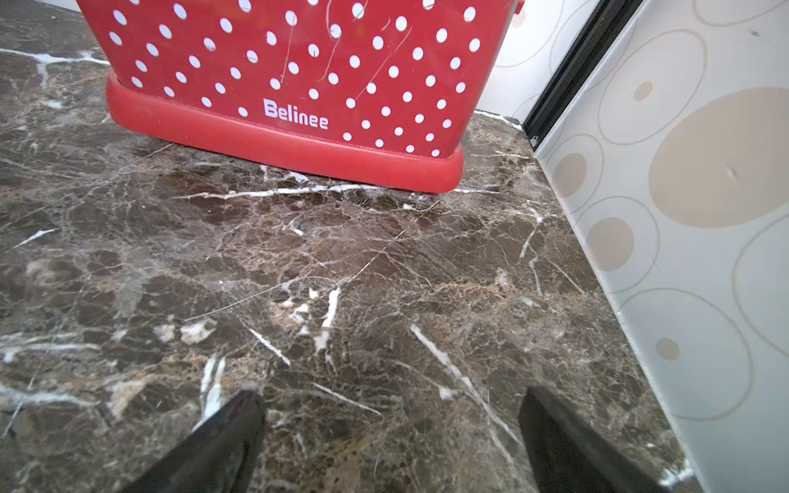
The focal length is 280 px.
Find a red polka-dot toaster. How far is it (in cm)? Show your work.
Pixel: (333, 88)
Edge pixels: (107, 96), (478, 96)
Size in pixels = 478 - 107 = 371 px
True size ≈ 25.9 cm
Depth = focal length · true size / size in pixels = 280 · 25.9 / 371 = 19.5 cm
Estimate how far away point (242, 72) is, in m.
0.17
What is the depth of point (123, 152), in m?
0.21
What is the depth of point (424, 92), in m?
0.18
